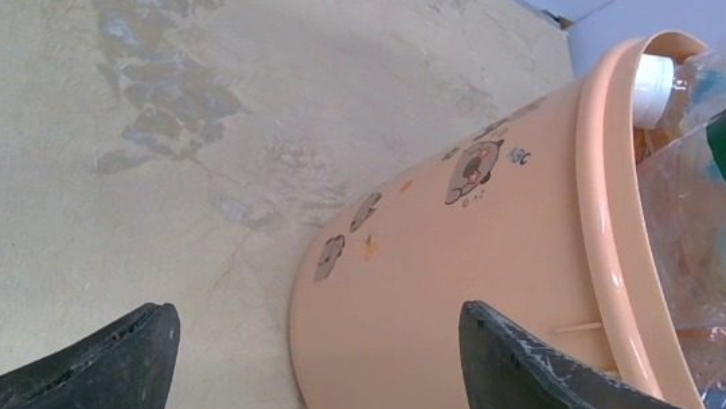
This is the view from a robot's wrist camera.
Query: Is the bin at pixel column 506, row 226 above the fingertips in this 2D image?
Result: yes
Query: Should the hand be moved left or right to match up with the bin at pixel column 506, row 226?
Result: right
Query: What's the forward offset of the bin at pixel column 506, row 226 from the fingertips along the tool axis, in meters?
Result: 0.075 meters
